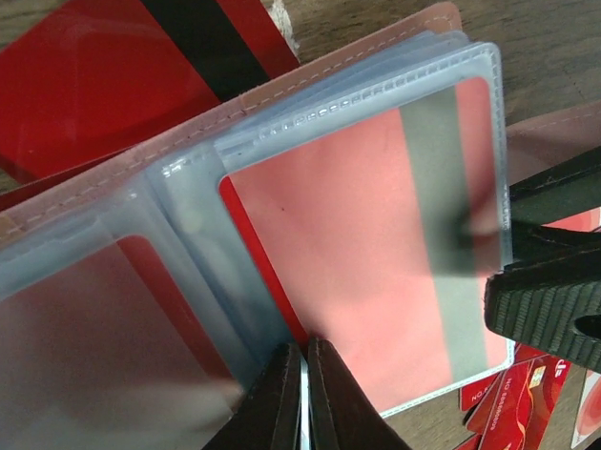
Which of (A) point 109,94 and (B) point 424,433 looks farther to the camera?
(B) point 424,433

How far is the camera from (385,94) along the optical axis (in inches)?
2.61

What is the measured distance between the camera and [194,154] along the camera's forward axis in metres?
0.063

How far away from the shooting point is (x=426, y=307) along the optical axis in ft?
0.302

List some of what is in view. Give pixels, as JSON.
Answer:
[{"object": "clear plastic sleeve", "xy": [184, 181]}]

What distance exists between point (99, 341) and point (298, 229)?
0.136 feet

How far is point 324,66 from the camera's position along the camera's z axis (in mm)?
75

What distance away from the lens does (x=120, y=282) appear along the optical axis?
2.50 inches

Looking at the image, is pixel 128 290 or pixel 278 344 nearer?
pixel 128 290

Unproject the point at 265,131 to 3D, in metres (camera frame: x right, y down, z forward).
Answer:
(-0.006, -0.016, 0.065)

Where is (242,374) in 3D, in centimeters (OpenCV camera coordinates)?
(-1.3, 3.3, 8.3)

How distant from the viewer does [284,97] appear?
72 mm

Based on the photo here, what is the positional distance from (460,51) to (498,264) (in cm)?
5.1

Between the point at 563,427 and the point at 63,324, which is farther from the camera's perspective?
the point at 563,427

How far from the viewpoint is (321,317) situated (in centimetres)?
8.6

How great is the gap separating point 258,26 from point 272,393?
68 mm

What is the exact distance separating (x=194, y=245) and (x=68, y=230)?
0.020 m

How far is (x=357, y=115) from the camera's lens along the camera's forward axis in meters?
0.067
